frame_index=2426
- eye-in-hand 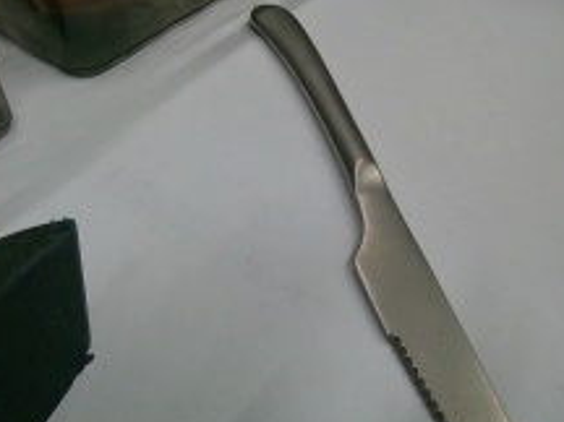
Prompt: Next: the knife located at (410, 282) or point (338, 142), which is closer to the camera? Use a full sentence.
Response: Between the knife located at (410, 282) and point (338, 142), the one that comes first in depth is the knife located at (410, 282).

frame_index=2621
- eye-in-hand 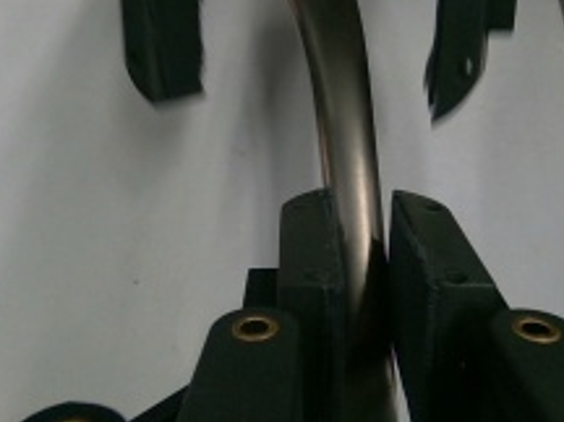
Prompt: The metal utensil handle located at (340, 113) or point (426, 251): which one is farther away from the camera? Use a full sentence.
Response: Of the two, the metal utensil handle located at (340, 113) and point (426, 251), the farther is the metal utensil handle located at (340, 113).

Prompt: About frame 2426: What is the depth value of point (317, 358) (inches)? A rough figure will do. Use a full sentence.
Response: The camera is separated from point (317, 358) by 6 in.

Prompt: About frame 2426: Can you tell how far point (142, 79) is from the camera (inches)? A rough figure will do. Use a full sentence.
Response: From where the picture was taken, point (142, 79) is about 9 in away.

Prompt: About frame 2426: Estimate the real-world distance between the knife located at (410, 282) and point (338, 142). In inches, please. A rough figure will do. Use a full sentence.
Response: Going straight from the knife located at (410, 282) to point (338, 142) covers 2 in.

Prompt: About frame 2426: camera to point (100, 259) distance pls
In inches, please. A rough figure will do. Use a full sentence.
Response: The distance between the camera and point (100, 259) comes out to 6 in.

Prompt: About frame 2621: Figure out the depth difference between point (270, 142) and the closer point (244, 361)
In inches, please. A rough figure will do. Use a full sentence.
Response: Relative to the camera, point (270, 142) is deeper than point (244, 361) by 4 in.

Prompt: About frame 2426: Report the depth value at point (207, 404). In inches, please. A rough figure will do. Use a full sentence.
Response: The z-distance from the camera to point (207, 404) is 5 in.

